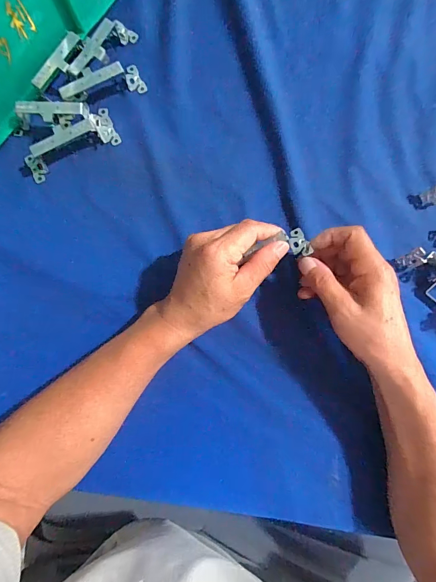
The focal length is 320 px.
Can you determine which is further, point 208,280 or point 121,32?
point 121,32

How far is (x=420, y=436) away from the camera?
28.3 cm

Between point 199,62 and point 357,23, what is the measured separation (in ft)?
0.619

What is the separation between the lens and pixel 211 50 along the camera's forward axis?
358 mm

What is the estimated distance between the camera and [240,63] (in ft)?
1.164

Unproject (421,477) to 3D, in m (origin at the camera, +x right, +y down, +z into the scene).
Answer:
(0.186, 0.170, 0.289)

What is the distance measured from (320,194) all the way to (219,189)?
11.4cm

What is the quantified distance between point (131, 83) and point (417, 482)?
50.4 centimetres

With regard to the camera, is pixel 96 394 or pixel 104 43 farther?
pixel 104 43

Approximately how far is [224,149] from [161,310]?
0.196 m

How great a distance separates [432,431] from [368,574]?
0.281m

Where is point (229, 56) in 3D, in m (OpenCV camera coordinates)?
(0.012, -0.264, 0.356)

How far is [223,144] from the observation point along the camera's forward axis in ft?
1.176

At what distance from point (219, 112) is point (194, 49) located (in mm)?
78

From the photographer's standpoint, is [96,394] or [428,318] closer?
[96,394]

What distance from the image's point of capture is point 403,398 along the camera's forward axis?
0.923 feet

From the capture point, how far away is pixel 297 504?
0.348 metres

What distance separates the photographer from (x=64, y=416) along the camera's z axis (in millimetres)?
278

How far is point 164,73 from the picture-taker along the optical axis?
36.3 cm

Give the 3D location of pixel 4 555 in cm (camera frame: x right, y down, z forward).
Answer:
(-14.9, 18.4, 22.0)

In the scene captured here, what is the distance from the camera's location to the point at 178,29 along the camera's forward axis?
36.1 centimetres
